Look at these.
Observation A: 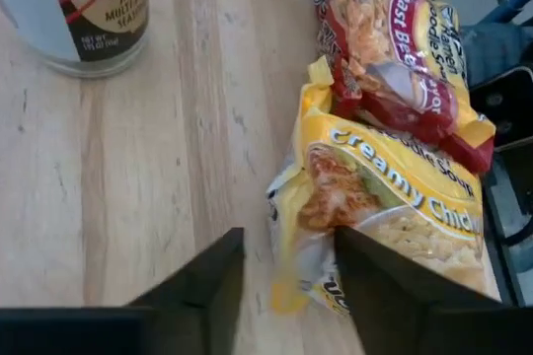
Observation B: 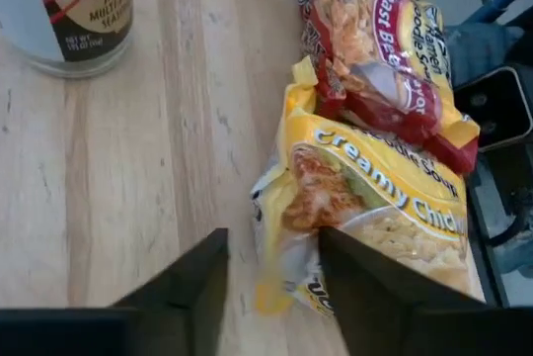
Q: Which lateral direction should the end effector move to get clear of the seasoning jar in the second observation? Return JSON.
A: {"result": "right"}
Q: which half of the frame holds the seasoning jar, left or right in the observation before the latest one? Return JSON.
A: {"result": "left"}
